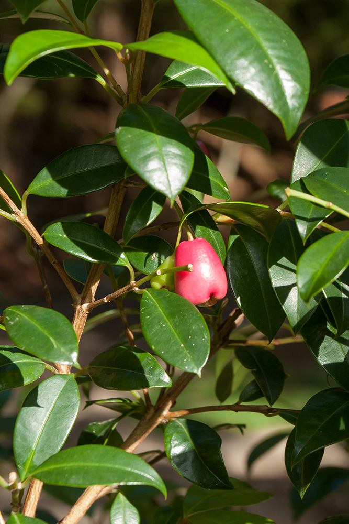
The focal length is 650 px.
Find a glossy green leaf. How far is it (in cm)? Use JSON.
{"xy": [97, 468], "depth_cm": 26.9}
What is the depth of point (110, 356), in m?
0.334
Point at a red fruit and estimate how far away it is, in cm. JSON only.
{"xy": [201, 274], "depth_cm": 30.3}
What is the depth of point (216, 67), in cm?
25.4
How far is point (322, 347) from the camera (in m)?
0.323
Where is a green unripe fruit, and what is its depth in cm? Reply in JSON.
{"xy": [166, 277], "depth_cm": 32.6}
